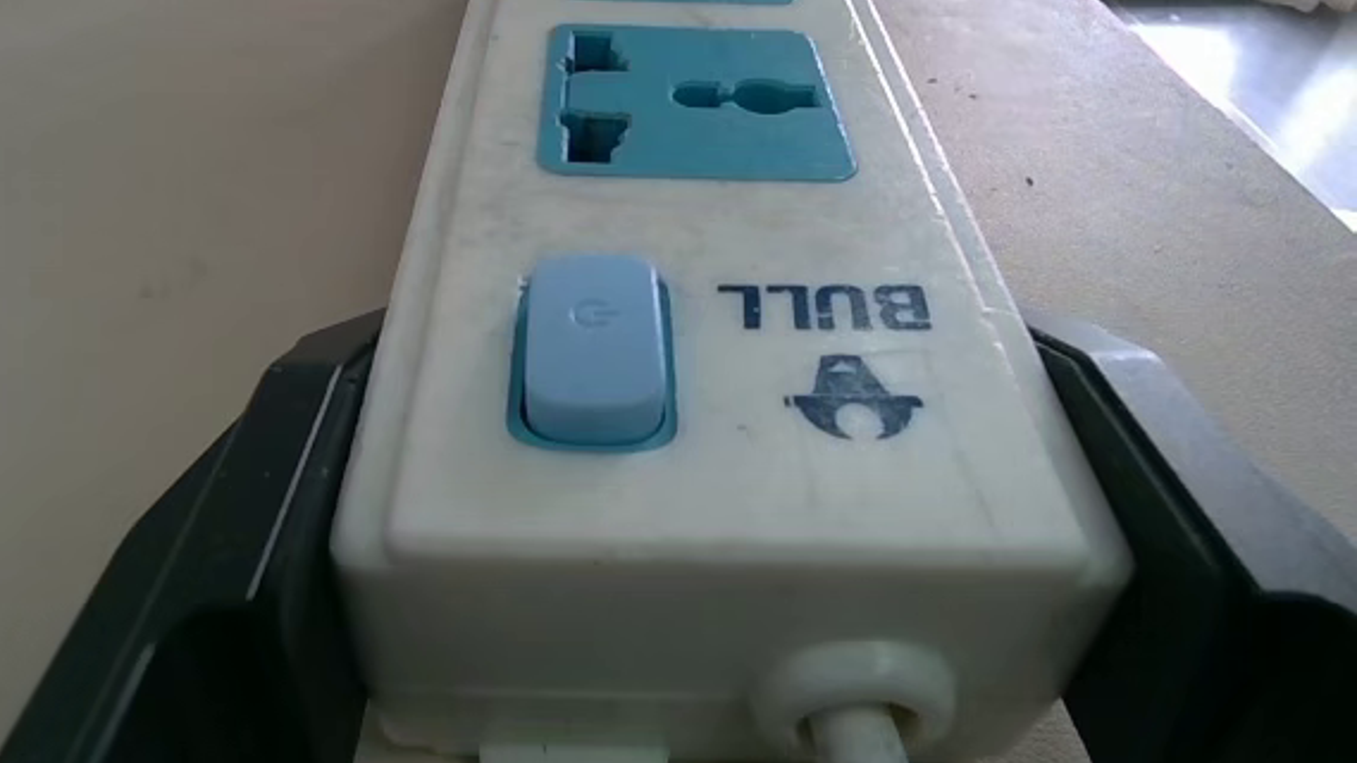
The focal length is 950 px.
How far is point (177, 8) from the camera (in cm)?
19.3
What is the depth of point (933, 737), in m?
0.07
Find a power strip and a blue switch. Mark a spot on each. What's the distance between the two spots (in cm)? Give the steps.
Power strip: pixel (719, 473), depth ~ 6.7 cm
Blue switch: pixel (597, 368), depth ~ 7.0 cm
Gap across the image ~ 1.1 cm
Depth gap = 7.0 - 6.7 = 0.3 cm
Total distance = sqrt(gap across the image**2 + depth gap**2) = sqrt(1.1**2 + 0.3**2) = 1.1 cm
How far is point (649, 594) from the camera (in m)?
0.07
